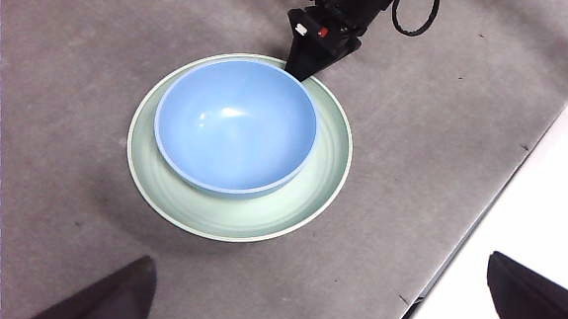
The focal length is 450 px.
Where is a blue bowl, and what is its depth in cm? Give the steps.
Position in the image: (235, 125)
Opposite edges: (155, 118), (315, 135)
Size in pixels = √((315 − 155)² + (135 − 118)²) = 161 px
Actual size ≈ 14.3 cm
Distance from the camera = focal length × actual size / size in pixels = 450 × 14.3 / 161 = 40.0 cm
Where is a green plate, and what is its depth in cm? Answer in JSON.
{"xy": [275, 214], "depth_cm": 39.9}
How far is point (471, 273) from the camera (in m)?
0.400
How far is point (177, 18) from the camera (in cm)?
50.5
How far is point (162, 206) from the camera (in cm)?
37.4
